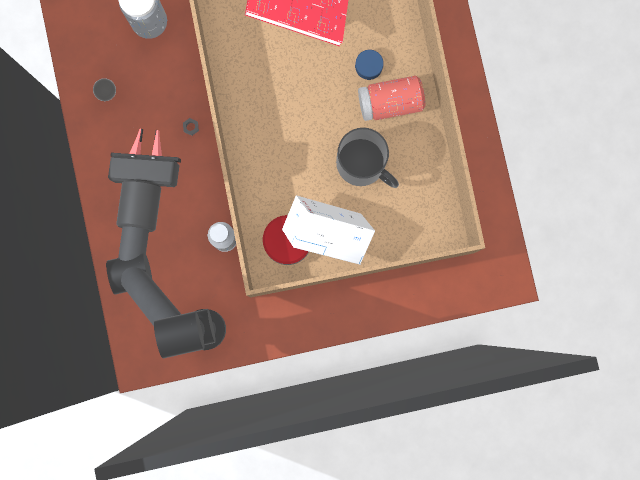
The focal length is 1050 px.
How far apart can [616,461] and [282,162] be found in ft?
4.489

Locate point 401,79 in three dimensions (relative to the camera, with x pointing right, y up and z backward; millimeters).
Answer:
(141, 278, -1820)

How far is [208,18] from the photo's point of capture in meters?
1.877

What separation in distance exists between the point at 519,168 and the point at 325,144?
1.029m

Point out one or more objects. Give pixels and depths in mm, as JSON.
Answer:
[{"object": "ball", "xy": [104, 89], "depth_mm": 1829}, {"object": "cylinder", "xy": [369, 64], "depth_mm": 1848}]

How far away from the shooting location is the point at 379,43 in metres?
1.875

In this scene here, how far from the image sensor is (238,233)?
1.728m

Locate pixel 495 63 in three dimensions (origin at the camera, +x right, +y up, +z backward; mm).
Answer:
(463, 466, -2775)

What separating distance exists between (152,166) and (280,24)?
336mm

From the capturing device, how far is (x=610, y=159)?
2755mm

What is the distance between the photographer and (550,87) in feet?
9.089

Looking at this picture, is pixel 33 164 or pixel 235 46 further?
pixel 33 164

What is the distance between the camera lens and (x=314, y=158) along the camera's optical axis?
185.7 cm

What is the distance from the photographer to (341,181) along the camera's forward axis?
6.084ft

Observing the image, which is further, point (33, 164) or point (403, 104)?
point (33, 164)

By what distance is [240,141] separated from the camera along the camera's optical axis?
6.100ft

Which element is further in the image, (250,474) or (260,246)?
(250,474)

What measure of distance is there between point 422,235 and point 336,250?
0.180m
